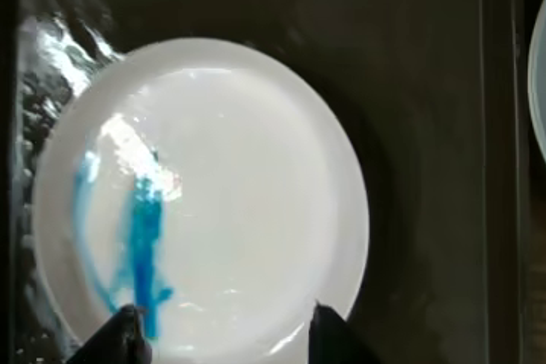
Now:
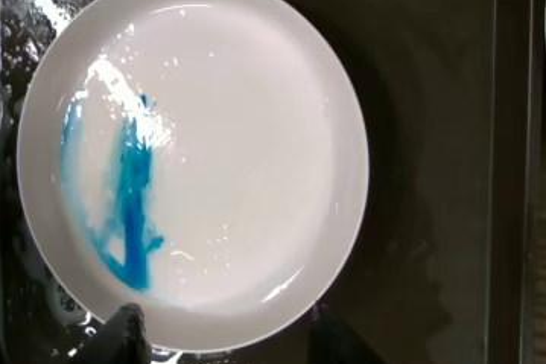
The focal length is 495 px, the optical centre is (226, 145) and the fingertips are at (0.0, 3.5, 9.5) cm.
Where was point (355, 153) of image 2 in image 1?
[356, 211]
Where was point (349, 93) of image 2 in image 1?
[349, 154]
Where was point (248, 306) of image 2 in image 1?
[254, 359]
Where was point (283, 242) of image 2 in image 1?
[288, 295]
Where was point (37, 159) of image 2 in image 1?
[52, 209]
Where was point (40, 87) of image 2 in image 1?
[57, 142]
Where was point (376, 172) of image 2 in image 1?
[376, 228]
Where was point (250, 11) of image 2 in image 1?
[255, 76]
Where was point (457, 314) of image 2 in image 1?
out of view
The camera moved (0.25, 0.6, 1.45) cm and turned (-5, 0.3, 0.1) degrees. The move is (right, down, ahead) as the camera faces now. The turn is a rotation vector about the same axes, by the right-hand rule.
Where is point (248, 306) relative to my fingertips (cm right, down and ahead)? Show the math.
In image 1: (254, 359)
Lens distortion: small
With the camera's turn undone = (254, 359) rotated by (5, -0.3, -0.1) degrees = (251, 309)
Shift in x = 251 - 248 = 3 px, too small to triangulate
Depth by eye ≈ 25.1 cm
Right of the camera = (x - centre x) × depth / focal length = (248 - 226) × 25.1 / 495 = 1.1 cm
Down from the camera = (y - centre y) × depth / focal length = (306 - 145) × 25.1 / 495 = 8.2 cm
Offset = (right, down, depth) - fingertips = (1.1, 8.2, 25.1) - (0.0, 3.5, 9.5) = (1.1, 4.7, 15.6) cm
Between the fingers? no
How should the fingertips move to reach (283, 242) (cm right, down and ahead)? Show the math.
In image 1: (288, 295)
Lens distortion: small
With the camera's turn undone = (288, 295) rotated by (5, -0.3, -0.1) degrees = (284, 249)
Shift in y = 249 - 242 = 7 px, too small to triangulate
Depth by eye ≈ 24.4 cm
Right of the camera = (x - centre x) × depth / focal length = (283 - 226) × 24.4 / 495 = 2.8 cm
Down from the camera = (y - centre y) × depth / focal length = (242 - 145) × 24.4 / 495 = 4.8 cm
Offset = (right, down, depth) - fingertips = (2.8, 4.8, 24.4) - (0.0, 3.5, 9.5) = (2.8, 1.3, 14.9) cm
Between the fingers? no
